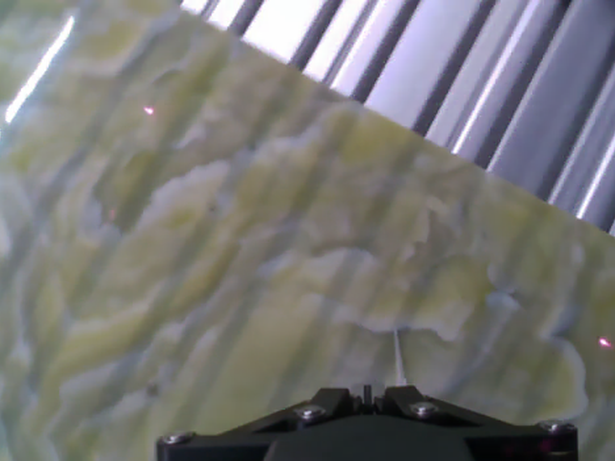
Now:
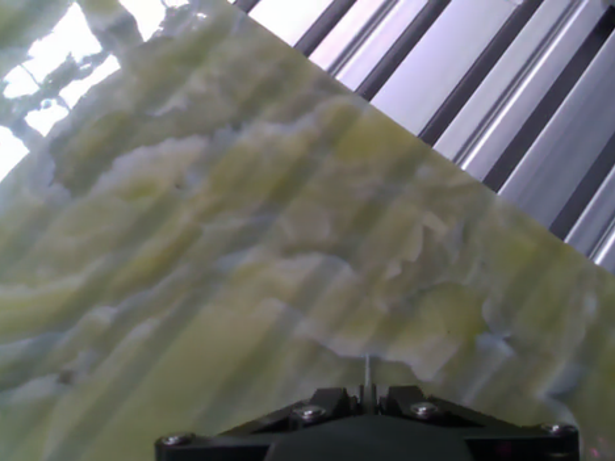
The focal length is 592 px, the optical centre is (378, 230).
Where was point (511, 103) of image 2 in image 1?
[488, 84]
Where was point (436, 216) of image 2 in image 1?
[438, 198]
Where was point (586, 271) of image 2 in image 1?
[571, 225]
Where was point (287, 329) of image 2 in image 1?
[327, 316]
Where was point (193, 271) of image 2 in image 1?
[240, 281]
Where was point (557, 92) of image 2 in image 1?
[528, 68]
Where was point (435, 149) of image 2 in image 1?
[428, 138]
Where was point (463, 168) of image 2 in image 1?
[454, 152]
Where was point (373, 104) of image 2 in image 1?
[368, 106]
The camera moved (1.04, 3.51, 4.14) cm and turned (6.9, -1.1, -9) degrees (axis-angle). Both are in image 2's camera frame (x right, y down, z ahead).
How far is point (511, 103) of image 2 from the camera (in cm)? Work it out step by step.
In image 1: (488, 84)
Lens distortion: small
Corrected for the turn = (488, 84) rotated by (-6.9, 1.1, 9) degrees = (513, 176)
Shift in y = 176 - 103 = 73 px
Pixels from centre = 176 - 230 = -54 px
Depth = (focal length × move down - pixels from centre × move ahead) / shift = (592 × 3.51 - (-54) × 4.14) / 73 = (2077.92 - (-223.56)) / 73 = 2301.48 / 73 = 31.5 cm
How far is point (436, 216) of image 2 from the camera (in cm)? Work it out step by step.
In image 1: (438, 198)
Lens distortion: small
Corrected for the turn = (438, 198) rotated by (-6.9, 1.1, 9) degrees = (448, 280)
Shift in y = 280 - 216 = 64 px
Pixels from centre = 280 - 230 = 50 px
Depth = (focal length × move down - pixels from centre × move ahead) / shift = (592 × 3.51 - 50 × 4.14) / 64 = (2077.92 - 207) / 64 = 1870.92 / 64 = 29.2 cm
